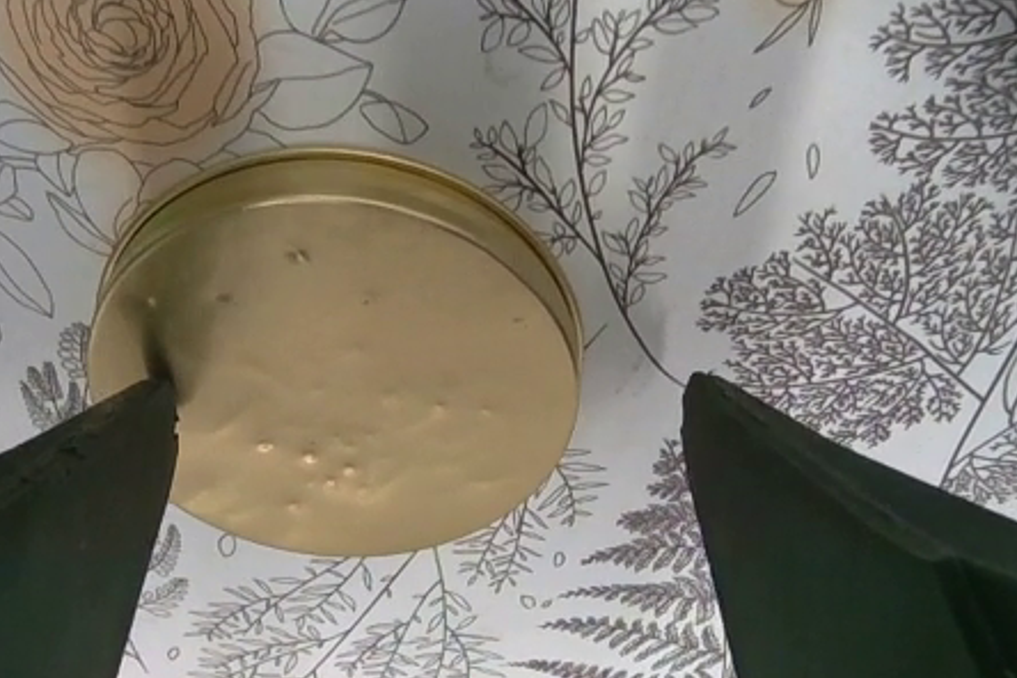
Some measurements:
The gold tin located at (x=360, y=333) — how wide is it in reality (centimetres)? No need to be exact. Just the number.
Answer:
8
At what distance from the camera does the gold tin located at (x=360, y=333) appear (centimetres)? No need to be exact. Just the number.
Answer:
14
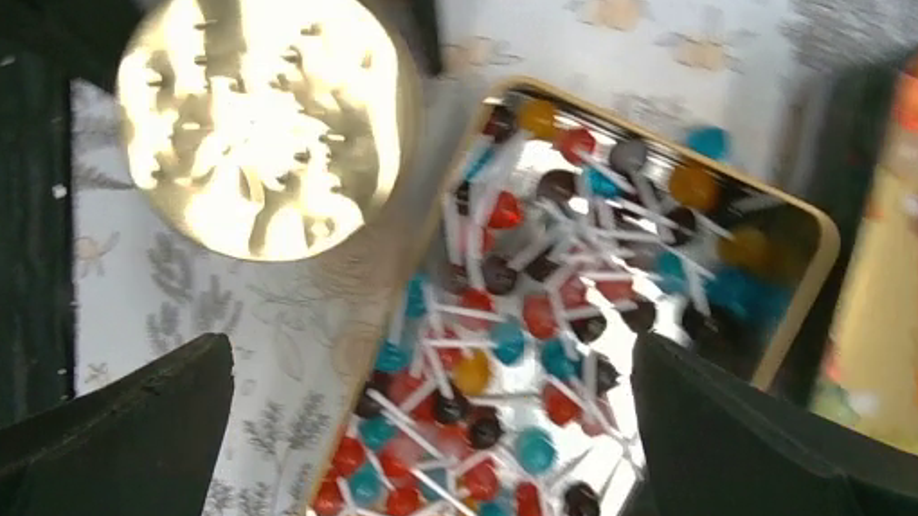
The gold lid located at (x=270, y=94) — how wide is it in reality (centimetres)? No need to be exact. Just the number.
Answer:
8
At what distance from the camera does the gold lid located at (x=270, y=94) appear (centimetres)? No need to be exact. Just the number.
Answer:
19
